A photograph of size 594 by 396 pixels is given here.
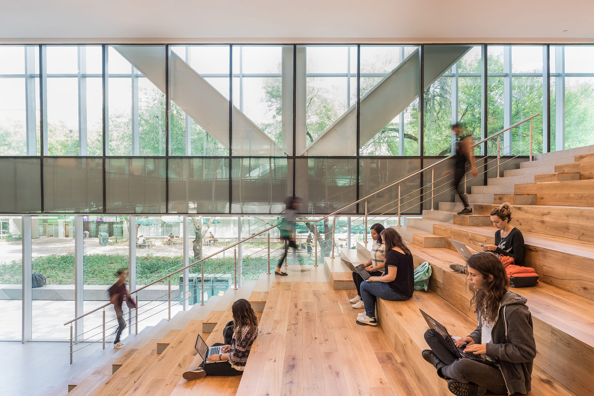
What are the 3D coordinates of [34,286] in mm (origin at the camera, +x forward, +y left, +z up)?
(7375, 6746, -2266)

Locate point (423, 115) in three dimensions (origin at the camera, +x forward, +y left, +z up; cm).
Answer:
(660, -291, 191)

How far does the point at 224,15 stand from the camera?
561cm

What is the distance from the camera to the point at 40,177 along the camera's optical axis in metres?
6.73

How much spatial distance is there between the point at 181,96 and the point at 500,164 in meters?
7.41

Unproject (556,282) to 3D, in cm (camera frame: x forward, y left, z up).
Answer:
(265, -240, -78)

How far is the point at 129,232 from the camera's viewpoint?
7430 millimetres

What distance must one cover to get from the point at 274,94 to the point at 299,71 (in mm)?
788

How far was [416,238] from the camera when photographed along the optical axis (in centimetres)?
495

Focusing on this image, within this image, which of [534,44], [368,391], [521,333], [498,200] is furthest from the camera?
[534,44]

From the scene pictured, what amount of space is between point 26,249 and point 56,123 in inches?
132

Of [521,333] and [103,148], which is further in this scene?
[103,148]

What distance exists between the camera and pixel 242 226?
750cm

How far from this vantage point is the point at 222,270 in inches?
324

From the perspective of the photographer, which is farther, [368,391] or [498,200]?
[498,200]

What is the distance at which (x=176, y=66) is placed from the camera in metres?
6.69

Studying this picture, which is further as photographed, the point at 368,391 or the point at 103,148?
the point at 103,148

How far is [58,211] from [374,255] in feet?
23.6

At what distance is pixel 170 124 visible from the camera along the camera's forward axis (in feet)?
22.0

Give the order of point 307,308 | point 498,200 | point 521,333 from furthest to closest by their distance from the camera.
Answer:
point 498,200 > point 307,308 > point 521,333

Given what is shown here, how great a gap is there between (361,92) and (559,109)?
4.50 meters

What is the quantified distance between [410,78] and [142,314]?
9181 millimetres

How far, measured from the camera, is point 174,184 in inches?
263
